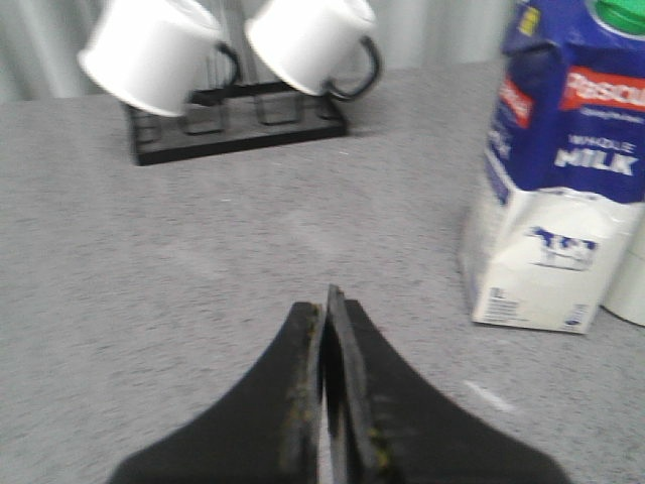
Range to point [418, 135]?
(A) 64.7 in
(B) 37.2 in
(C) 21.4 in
(C) 21.4 in
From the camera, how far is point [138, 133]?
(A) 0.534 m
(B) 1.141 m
(A) 0.534 m
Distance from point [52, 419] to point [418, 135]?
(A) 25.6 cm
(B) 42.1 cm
(B) 42.1 cm
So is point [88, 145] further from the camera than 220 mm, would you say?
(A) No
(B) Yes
(B) Yes
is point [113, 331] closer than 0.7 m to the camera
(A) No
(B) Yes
(B) Yes
